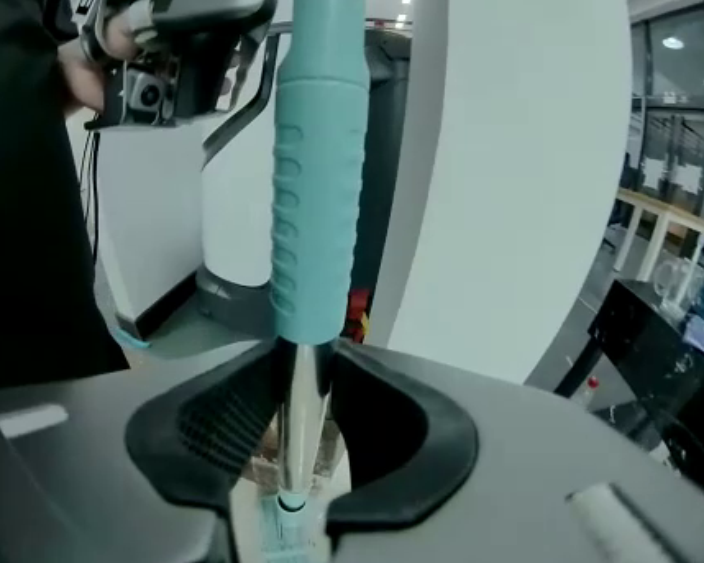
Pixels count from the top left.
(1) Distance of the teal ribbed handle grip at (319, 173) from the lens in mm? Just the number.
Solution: 70
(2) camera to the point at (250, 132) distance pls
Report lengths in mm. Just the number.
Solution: 542
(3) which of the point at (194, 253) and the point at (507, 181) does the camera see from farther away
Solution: point at (194, 253)
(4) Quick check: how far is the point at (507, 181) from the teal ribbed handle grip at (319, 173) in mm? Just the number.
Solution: 189
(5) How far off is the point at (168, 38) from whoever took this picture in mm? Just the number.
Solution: 89
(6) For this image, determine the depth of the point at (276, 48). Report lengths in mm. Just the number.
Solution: 422
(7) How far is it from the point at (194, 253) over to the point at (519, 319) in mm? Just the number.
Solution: 1180
